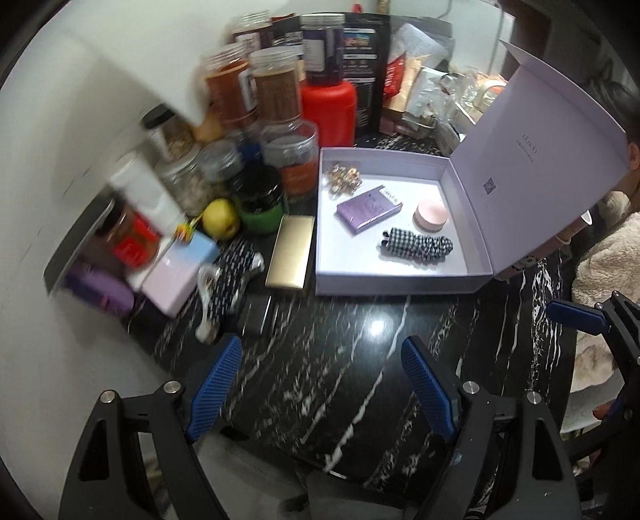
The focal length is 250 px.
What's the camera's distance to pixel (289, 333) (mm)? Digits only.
287
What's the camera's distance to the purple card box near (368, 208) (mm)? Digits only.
343
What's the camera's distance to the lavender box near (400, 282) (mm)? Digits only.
269
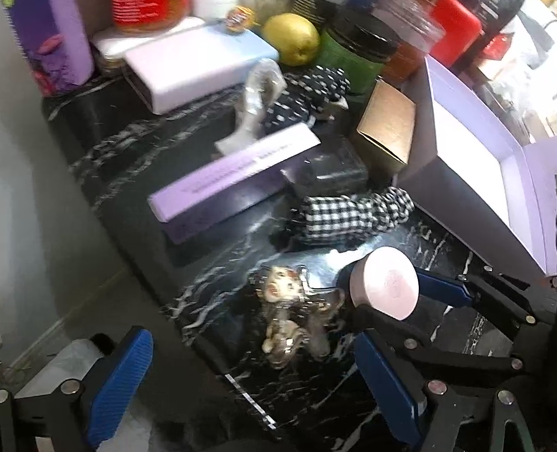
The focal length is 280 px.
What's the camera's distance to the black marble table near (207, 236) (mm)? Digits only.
165
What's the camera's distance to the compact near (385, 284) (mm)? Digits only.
163
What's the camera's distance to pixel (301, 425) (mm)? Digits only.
138
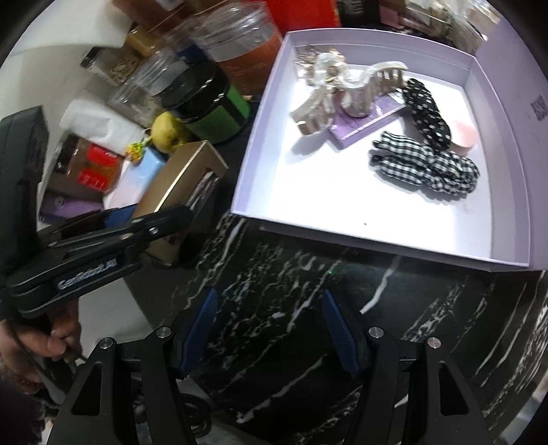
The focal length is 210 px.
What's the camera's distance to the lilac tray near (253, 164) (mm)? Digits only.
148
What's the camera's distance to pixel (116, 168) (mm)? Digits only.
240
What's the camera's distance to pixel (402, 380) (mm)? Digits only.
121
